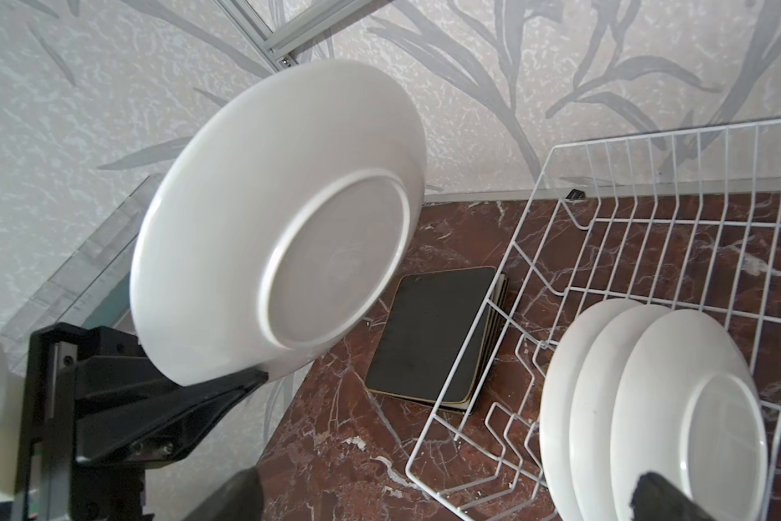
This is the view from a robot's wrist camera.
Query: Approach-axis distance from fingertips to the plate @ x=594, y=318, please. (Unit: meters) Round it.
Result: 0.20
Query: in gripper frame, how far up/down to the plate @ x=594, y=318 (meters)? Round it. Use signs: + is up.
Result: -0.08
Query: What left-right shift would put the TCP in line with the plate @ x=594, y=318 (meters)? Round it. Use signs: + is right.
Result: 0.13
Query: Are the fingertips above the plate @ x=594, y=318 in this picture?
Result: no
